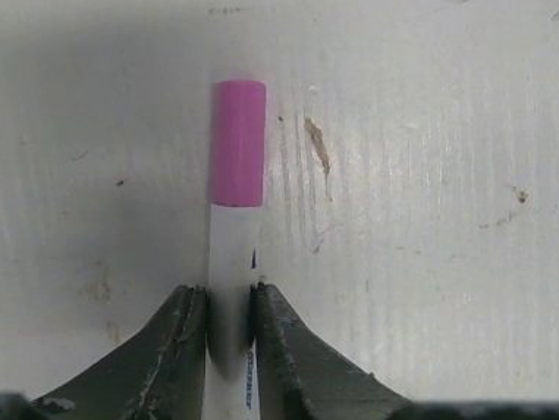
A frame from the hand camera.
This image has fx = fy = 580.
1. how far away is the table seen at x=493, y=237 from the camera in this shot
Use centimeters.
It's about 15.9 centimeters away.
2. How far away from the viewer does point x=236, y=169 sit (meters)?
0.140 meters or so.
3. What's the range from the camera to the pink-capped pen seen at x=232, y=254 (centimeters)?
The pink-capped pen seen at x=232, y=254 sits about 14.2 centimeters away.
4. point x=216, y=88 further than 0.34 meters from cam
no
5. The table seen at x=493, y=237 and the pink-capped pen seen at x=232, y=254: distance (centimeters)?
Approximately 7.1 centimeters.
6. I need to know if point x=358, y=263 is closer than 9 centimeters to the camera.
no
